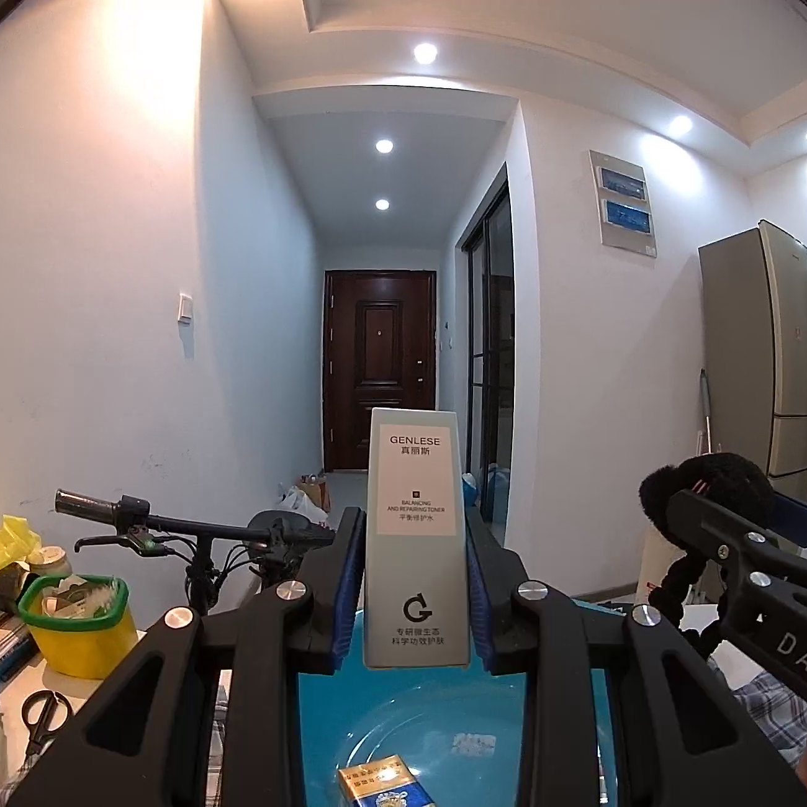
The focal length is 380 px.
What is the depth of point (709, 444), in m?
1.361
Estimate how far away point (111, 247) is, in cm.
61.7
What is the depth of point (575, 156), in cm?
130.1
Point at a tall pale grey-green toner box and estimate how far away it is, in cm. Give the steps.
Position in the image: (416, 533)
Edges: (366, 538), (465, 539)
Apparent size = √((465 − 366)² + (539 − 538)²) = 99 px
Real size ≈ 2.7 cm
Distance = focal length × real size ÷ apparent size = 380 × 2.7 ÷ 99 = 10.4 cm
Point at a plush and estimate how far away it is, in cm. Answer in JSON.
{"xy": [709, 485], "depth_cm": 11.2}
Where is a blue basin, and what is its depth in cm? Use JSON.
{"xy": [411, 713], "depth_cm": 27.2}
